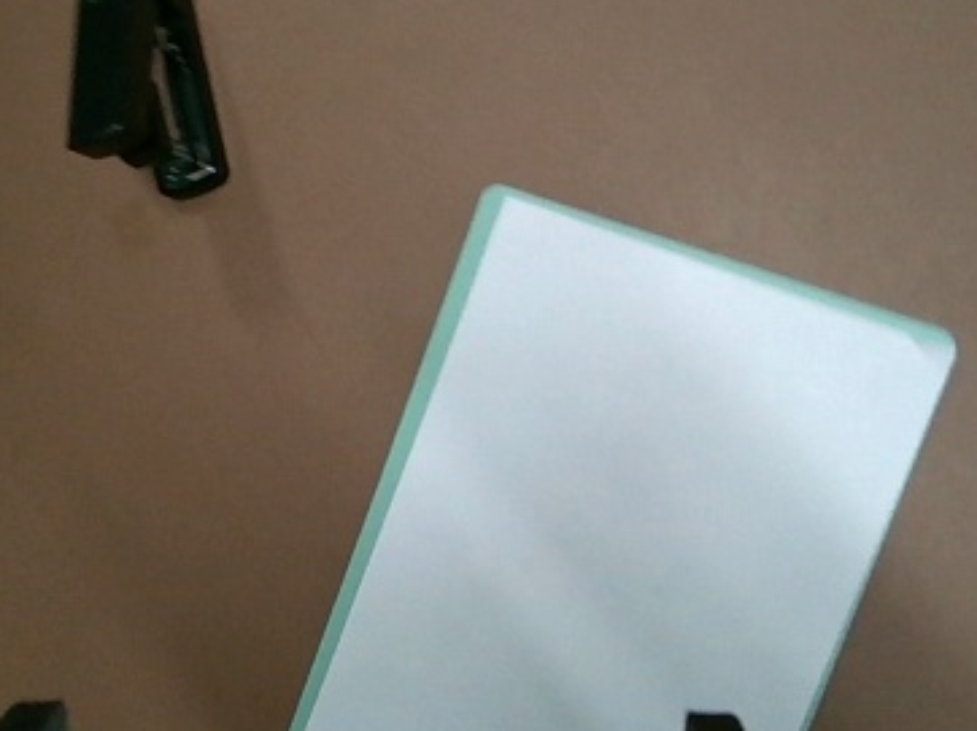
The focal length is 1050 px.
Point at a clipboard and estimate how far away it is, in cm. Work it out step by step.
Pixel: (659, 438)
Opposite edges: (376, 497), (832, 663)
Size in pixels = √((832 − 376)² + (663 − 497)²) = 485 px
True size ≈ 22.1 cm
Depth = focal length × true size / size in pixels = 1050 × 22.1 / 485 = 47.8 cm
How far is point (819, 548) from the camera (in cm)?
45.0
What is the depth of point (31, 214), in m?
0.588
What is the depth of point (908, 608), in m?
0.440
